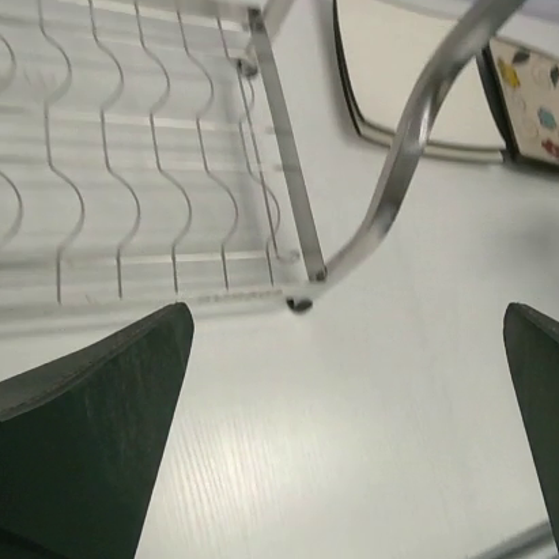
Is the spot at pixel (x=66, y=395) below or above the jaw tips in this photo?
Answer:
below
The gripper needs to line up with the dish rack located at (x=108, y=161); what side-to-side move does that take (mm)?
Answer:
left 202mm
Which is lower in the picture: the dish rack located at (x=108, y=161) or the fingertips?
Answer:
the fingertips
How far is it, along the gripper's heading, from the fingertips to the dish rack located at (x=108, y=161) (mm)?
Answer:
259mm
